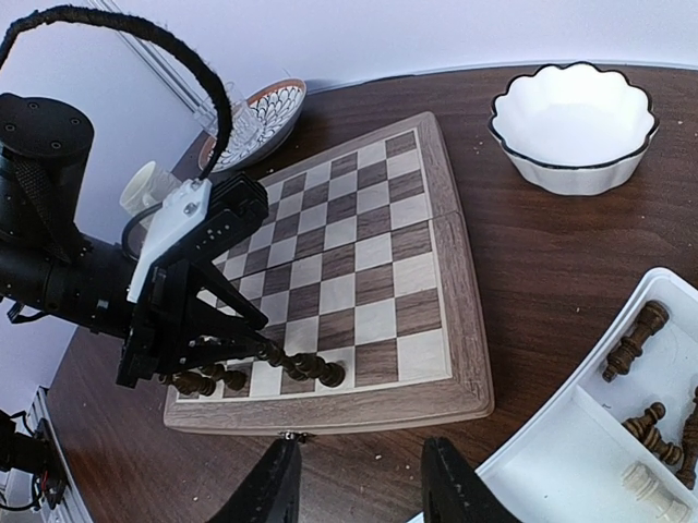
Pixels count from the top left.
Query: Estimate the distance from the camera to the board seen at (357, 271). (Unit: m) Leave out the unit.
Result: 0.281
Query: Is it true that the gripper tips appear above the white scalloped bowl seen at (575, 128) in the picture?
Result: no
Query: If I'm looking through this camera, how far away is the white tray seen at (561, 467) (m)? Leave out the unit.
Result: 0.162
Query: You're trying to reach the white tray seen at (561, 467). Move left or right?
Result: right
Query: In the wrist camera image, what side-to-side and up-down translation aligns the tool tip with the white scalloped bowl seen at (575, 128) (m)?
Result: 0.193 to the right; 0.083 up
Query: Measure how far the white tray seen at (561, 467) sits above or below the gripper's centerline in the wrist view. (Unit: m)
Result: 0.085 down
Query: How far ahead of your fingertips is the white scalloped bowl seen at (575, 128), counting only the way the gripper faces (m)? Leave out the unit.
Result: 0.236
